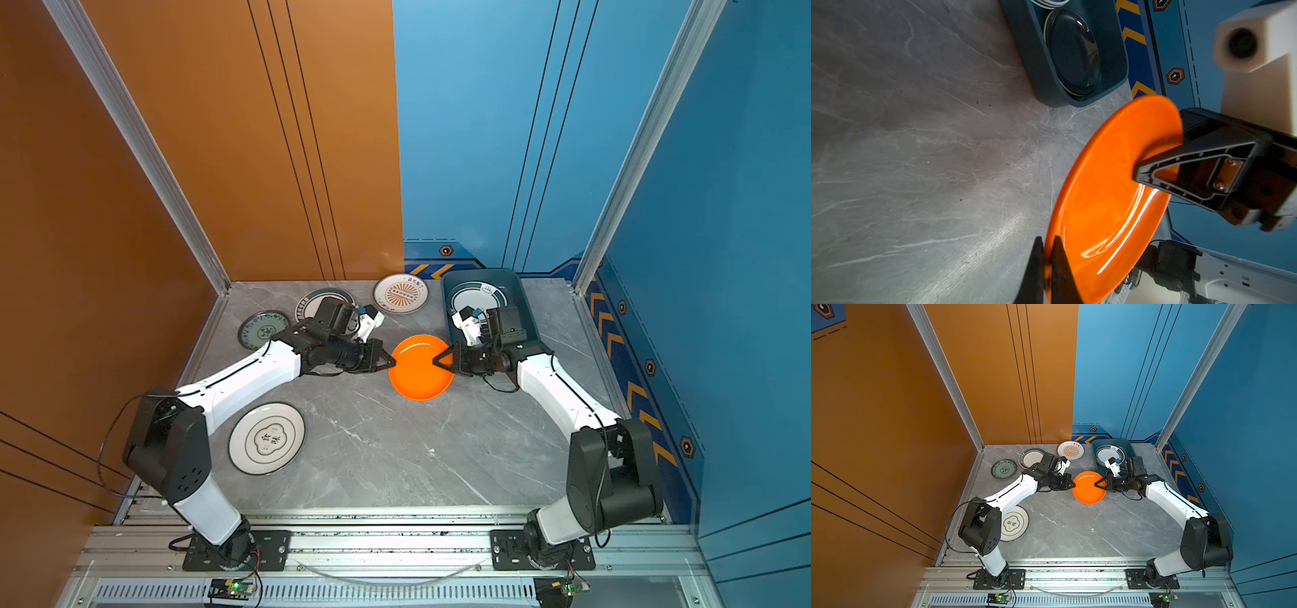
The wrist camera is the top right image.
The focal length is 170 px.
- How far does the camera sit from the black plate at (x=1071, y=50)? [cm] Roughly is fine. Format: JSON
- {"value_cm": 34}
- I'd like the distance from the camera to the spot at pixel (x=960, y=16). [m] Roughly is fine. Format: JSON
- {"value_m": 0.22}
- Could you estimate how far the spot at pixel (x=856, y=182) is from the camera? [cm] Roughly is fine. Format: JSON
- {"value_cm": 15}
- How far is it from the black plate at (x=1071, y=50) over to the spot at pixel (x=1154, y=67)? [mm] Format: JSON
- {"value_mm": 357}
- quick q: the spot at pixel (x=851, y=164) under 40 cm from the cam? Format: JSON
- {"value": true}
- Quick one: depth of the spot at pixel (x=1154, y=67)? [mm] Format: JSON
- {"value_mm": 538}
